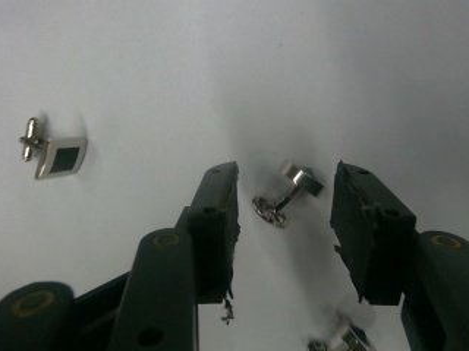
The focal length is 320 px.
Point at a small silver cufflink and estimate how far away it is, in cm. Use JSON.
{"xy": [63, 151], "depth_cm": 11.4}
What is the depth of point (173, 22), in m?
0.11
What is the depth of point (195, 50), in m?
0.11
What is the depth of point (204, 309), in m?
0.14
